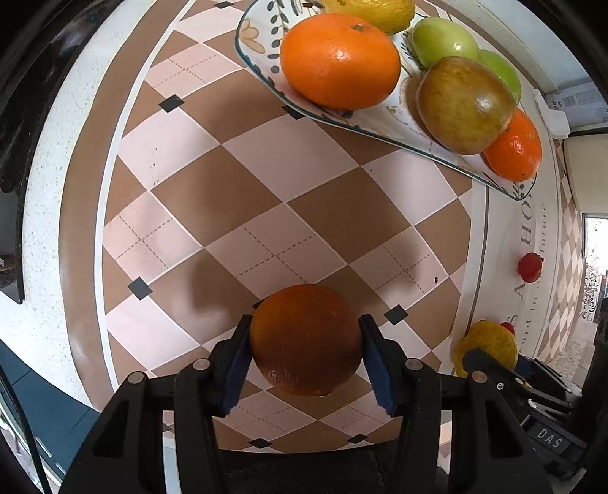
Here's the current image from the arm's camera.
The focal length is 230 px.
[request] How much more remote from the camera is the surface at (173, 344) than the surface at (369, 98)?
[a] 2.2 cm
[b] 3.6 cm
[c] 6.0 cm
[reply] b
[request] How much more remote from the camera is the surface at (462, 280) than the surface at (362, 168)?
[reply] 2.0 cm
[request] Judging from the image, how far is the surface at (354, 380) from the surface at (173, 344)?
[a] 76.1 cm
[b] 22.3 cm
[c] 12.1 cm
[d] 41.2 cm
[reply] c
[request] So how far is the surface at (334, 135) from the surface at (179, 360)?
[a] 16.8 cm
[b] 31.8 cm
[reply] a
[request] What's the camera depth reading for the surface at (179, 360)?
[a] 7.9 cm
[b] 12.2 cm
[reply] b
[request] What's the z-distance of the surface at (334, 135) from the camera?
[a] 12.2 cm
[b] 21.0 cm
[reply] a
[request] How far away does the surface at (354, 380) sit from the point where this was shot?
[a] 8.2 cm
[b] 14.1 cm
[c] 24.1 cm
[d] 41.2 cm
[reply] b
